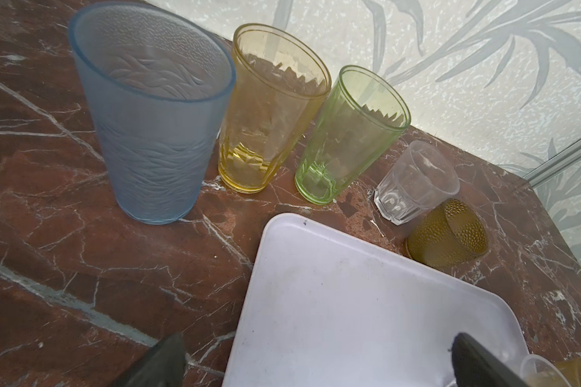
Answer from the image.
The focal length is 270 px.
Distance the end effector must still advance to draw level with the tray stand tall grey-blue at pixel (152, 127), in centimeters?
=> It's 8.6 cm.
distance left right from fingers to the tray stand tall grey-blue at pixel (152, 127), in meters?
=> Just about 0.093 m to the left.
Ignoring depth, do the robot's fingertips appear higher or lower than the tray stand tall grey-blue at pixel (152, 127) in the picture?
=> In the picture, the robot's fingertips appear lower than the tray stand tall grey-blue at pixel (152, 127).
